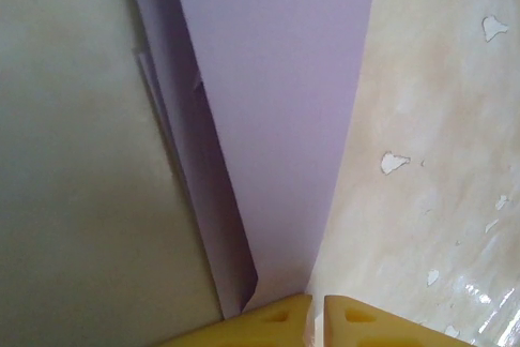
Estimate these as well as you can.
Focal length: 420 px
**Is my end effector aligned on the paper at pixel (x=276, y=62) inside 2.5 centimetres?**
Nope.

